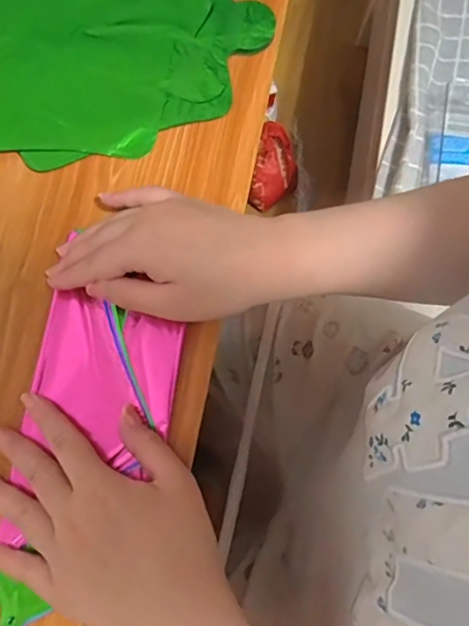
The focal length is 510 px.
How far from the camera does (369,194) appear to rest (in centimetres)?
76.9

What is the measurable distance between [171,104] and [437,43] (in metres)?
0.622

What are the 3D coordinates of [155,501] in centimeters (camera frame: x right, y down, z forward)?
(-4.5, 10.7, 28.6)

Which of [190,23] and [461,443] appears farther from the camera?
[190,23]

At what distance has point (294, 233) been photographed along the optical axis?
12.76 inches

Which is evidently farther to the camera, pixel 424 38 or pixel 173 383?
pixel 424 38

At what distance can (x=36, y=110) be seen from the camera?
38.1 cm

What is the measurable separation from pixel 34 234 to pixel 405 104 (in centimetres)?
62.6

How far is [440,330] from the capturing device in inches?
11.17

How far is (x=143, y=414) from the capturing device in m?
0.331

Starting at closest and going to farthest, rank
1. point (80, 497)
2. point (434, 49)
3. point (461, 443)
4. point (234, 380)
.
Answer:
point (461, 443), point (80, 497), point (234, 380), point (434, 49)

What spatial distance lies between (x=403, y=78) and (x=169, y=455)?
722 millimetres

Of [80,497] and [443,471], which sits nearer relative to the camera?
[443,471]

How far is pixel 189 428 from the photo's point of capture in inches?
13.17

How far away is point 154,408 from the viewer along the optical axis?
0.333m

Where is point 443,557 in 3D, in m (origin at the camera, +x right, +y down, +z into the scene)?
(0.090, 0.106, 0.230)

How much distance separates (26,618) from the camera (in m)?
0.296

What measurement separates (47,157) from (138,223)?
0.122 metres

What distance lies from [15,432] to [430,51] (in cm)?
81.3

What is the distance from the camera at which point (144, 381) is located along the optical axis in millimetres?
336

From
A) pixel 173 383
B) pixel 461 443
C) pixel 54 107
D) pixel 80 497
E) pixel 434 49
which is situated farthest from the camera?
pixel 434 49

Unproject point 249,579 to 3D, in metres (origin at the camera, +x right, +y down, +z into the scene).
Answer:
(0.015, 0.276, 0.532)

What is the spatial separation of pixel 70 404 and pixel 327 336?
1.011ft
